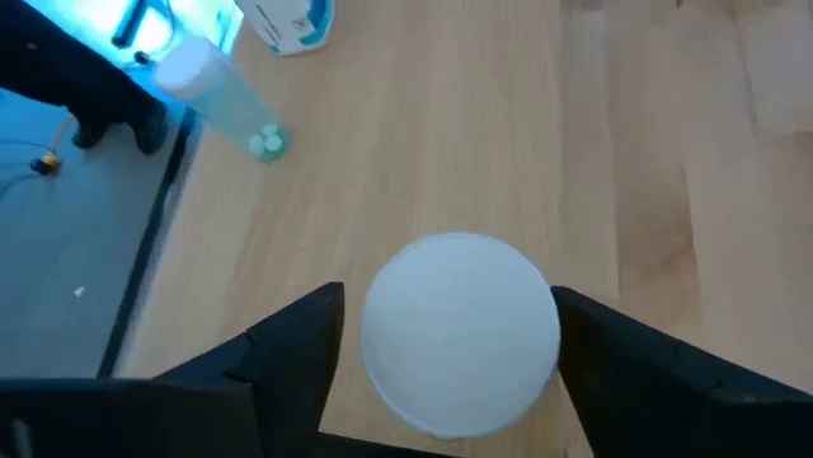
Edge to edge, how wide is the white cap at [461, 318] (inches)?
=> 1.6in.
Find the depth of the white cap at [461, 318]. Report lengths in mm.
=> 87mm.
